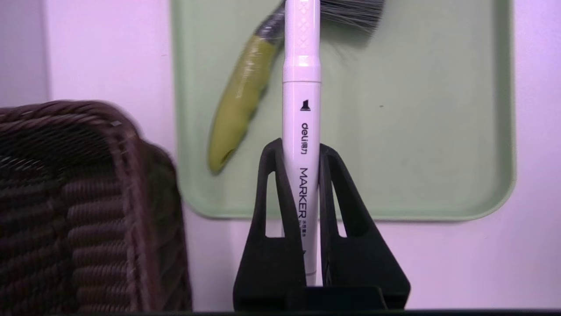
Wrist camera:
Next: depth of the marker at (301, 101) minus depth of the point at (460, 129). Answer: around -9.2cm
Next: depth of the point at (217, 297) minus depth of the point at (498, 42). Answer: around 7.4cm
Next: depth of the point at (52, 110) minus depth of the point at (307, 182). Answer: around 5.4cm
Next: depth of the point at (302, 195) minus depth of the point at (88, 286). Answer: around -17.1cm
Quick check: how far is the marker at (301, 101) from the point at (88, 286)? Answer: around 31.5cm
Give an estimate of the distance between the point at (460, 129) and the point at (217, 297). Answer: around 26.1cm
